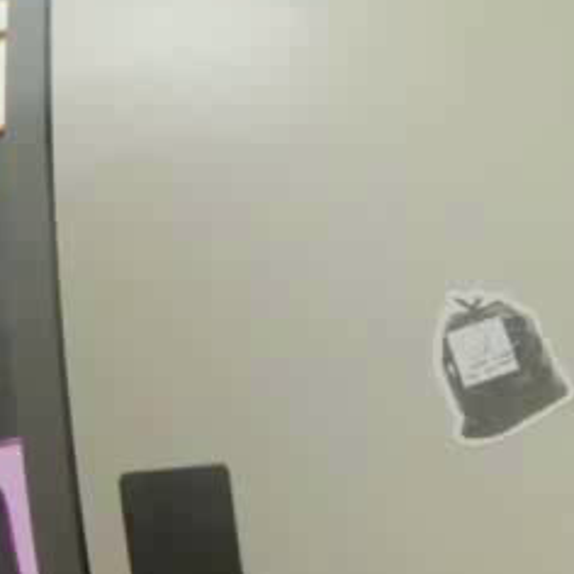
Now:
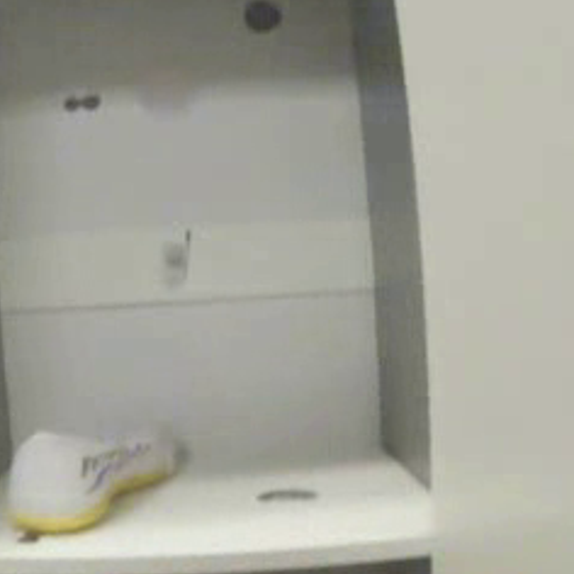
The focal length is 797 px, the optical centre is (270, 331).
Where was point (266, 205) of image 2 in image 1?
hidden
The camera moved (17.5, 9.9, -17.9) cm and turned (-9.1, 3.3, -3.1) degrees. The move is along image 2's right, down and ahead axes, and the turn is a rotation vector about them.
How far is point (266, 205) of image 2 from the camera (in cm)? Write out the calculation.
Same point in image 1: hidden, so can't triangulate
Depth by eye ≈ 71.4 cm
